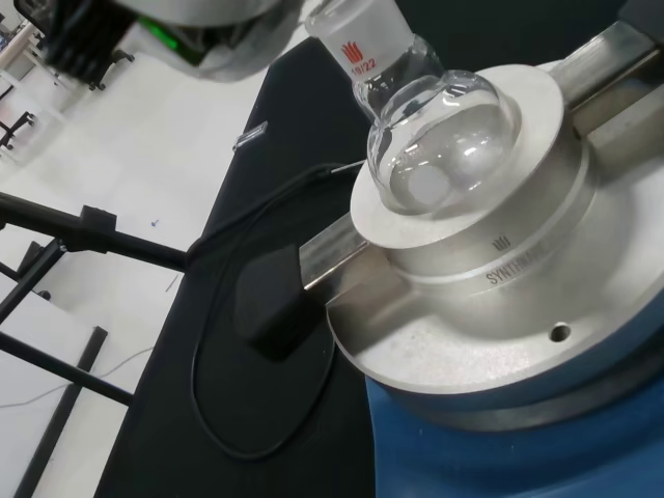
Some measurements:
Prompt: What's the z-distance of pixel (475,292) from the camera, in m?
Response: Around 0.193 m.

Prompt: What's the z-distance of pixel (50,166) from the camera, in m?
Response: Around 3.939 m.

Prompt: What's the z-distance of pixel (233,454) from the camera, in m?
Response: Around 0.372 m.

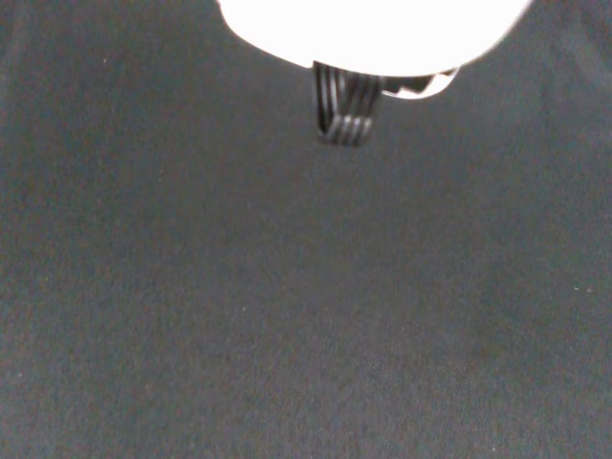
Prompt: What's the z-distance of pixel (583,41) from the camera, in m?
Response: Around 0.251 m.

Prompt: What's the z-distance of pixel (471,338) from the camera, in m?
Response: Around 0.251 m.

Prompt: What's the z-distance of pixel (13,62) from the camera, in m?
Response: Around 0.264 m.

